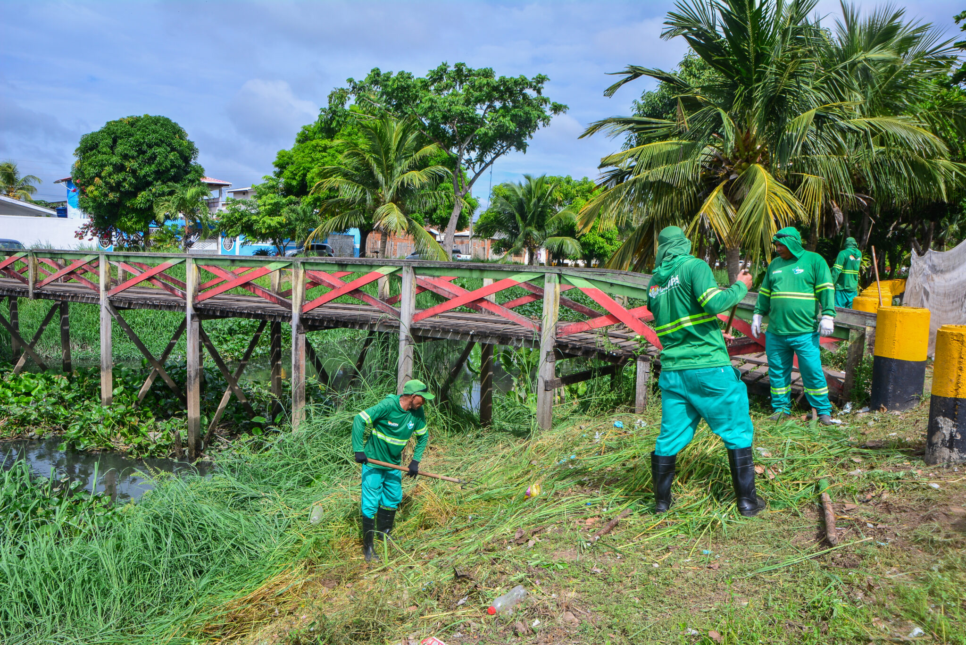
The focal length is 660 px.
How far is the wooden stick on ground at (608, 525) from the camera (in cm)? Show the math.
Edge pixels: (590, 541), (630, 509)
Actual size: about 31.7 cm
Size in the image = sqrt((630 - 590)^2 + (541 - 509)^2) = 51 px
Depth = focal length * actual size / size in the image = 660 * 31.7 / 51 = 410.2 cm
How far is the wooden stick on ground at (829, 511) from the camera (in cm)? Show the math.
Edge pixels: (823, 478), (833, 545)
Actual size: about 37.3 cm
Size in the image = sqrt((833 - 823)^2 + (545 - 478)^2) = 68 px
Depth = focal length * actual size / size in the image = 660 * 37.3 / 68 = 362.0 cm
